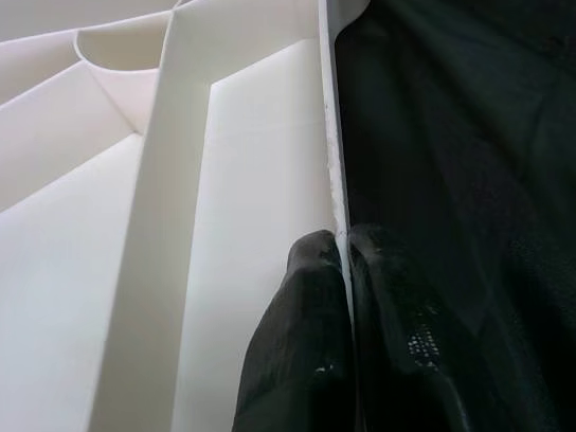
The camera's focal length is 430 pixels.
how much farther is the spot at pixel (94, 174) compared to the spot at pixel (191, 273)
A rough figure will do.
approximately 6 cm
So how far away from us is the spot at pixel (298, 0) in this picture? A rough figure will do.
approximately 20 cm
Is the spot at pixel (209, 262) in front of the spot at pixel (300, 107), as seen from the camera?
yep
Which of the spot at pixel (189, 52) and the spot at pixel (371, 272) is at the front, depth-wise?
the spot at pixel (371, 272)
